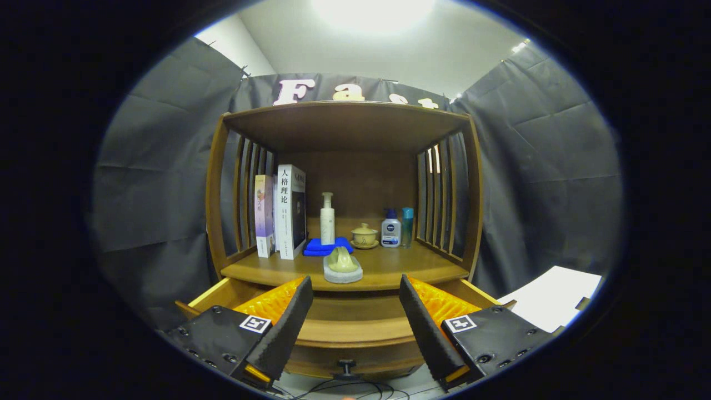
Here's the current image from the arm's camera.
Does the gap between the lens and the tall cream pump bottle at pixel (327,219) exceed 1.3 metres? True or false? false
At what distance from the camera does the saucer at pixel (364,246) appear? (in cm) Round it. The depth is 53 centimetres.
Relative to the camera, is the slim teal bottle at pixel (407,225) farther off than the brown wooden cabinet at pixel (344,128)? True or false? true
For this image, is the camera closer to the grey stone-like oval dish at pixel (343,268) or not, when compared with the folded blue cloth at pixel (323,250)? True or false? true
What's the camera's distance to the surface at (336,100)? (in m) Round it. 0.30 metres.
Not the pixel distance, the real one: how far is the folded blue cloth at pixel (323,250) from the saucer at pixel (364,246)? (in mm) Around 125 millimetres, point to point.
